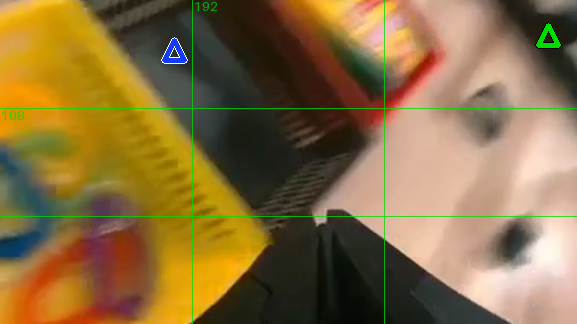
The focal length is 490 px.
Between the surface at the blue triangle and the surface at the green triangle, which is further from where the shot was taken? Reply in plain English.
I think the surface at the green triangle.
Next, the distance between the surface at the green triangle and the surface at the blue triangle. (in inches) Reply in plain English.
I'd say 18.2 inches.
